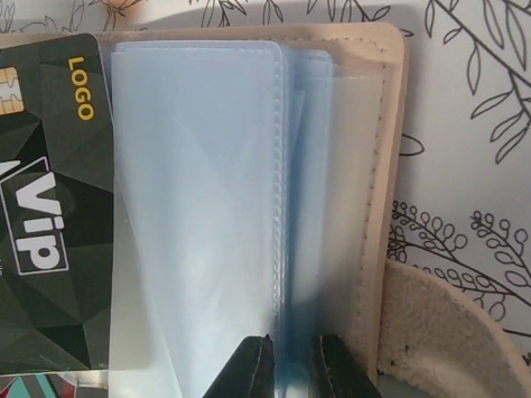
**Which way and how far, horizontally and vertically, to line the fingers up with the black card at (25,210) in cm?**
left 7.0 / up 1.4

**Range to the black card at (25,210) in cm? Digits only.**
12.3

